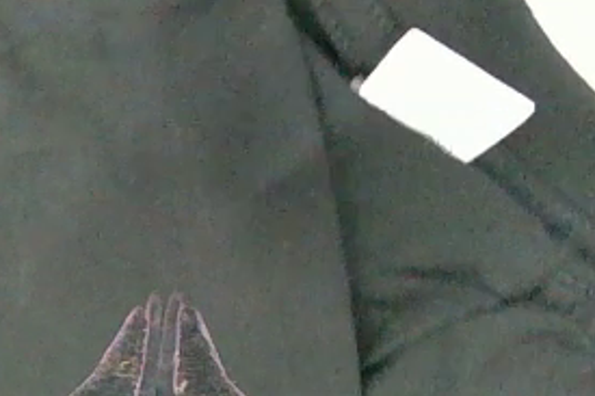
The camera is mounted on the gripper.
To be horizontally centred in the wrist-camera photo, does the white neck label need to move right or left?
left

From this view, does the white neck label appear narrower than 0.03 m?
yes

